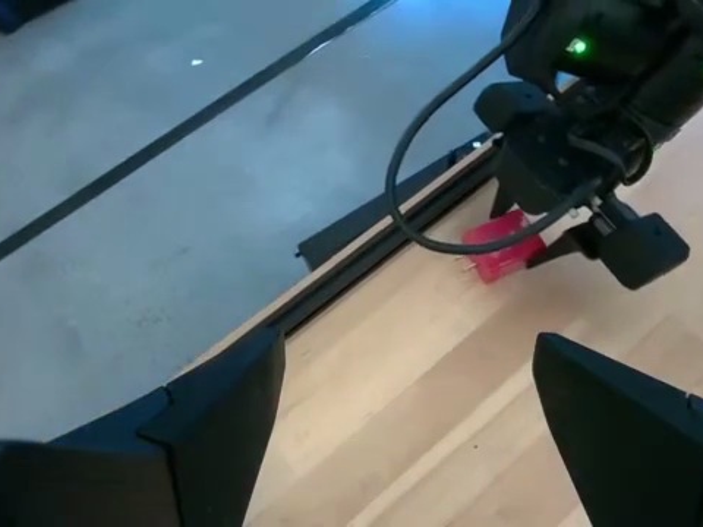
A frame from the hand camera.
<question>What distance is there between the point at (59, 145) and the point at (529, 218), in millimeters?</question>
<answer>1900</answer>
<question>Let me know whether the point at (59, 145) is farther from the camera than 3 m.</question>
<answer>No.</answer>
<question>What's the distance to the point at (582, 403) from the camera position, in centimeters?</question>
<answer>8.4</answer>
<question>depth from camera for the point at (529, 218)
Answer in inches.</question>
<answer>16.5</answer>
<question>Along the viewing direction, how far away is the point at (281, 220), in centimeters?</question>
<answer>149.6</answer>
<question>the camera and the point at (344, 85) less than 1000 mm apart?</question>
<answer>No.</answer>
